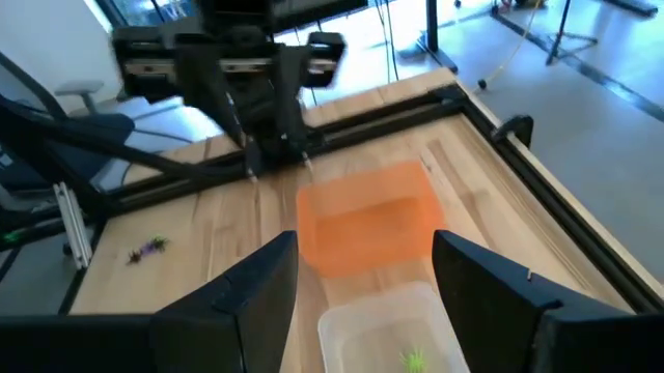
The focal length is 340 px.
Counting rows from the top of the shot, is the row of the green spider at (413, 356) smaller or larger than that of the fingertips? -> larger
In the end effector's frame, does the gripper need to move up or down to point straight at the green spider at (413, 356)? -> down
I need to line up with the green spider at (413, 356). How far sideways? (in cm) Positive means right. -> 7.1
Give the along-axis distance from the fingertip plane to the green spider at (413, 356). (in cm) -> 18.3
